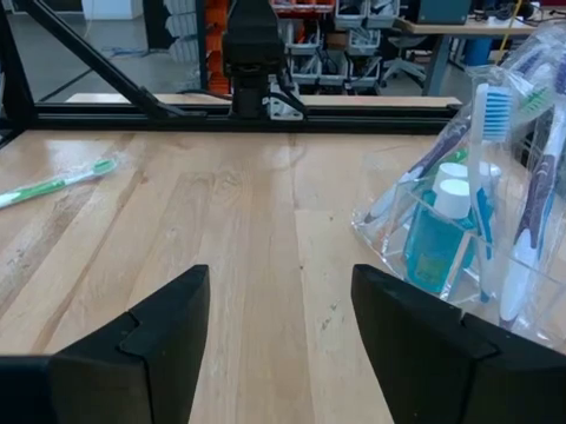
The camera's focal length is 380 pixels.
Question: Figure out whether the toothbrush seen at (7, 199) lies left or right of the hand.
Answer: Looks like left.

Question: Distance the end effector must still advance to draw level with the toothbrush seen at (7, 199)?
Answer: 12.1 inches more.

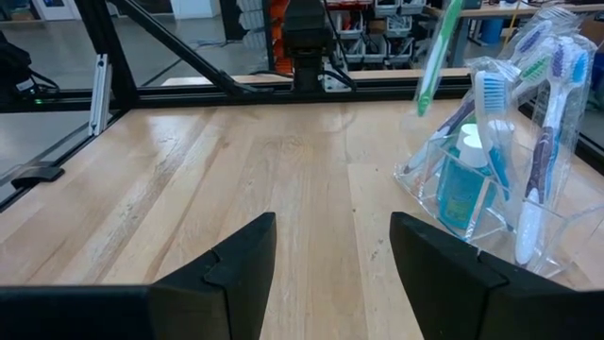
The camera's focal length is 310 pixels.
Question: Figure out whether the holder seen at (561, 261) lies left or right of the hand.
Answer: Looks like right.

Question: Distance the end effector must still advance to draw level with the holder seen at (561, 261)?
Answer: 5.0 inches more.

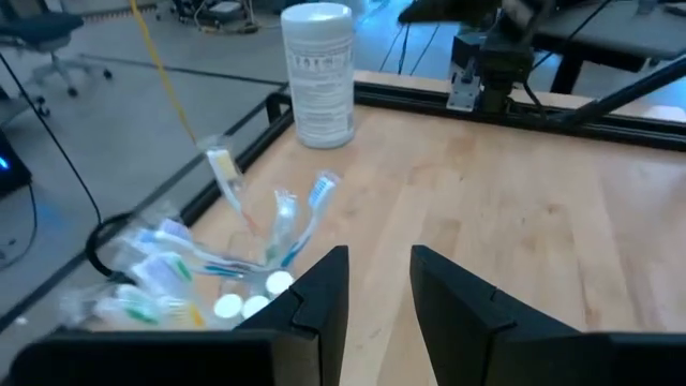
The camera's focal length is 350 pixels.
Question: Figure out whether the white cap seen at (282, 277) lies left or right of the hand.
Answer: Looks like left.

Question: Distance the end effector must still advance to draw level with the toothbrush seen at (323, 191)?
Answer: 6.2 inches more.

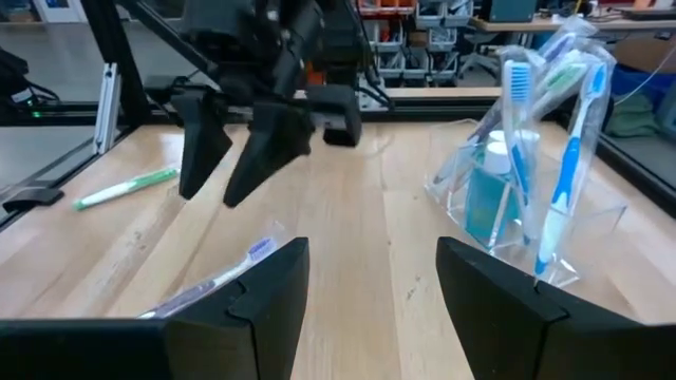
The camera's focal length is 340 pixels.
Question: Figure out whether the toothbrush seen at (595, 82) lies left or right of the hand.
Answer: Looks like right.

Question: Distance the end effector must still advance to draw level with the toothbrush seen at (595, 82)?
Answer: 6.1 inches more.

